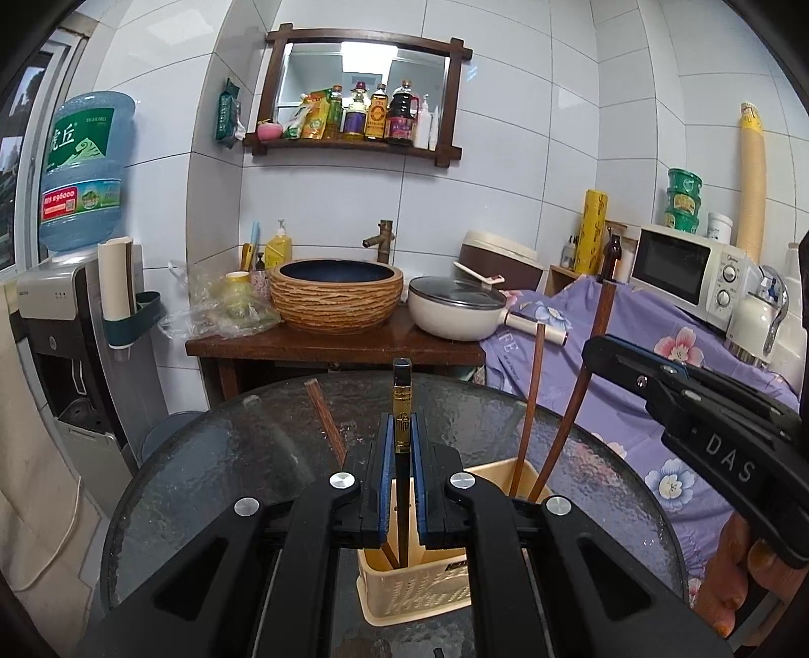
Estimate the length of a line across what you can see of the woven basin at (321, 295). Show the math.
Actual size ≈ 34.5 cm
Edge pixels: (272, 296), (399, 296)
Size in the image = 399 - 272 = 127 px
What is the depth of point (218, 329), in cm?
71.6
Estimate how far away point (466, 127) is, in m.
0.966
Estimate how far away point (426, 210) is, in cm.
108.3
